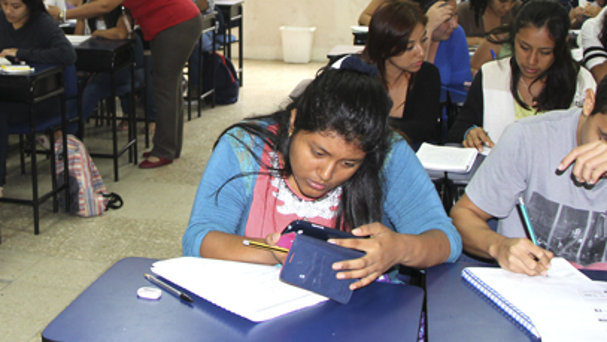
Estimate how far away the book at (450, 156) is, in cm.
248.5
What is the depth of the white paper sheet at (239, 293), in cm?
147.2
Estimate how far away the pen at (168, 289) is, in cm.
149.5
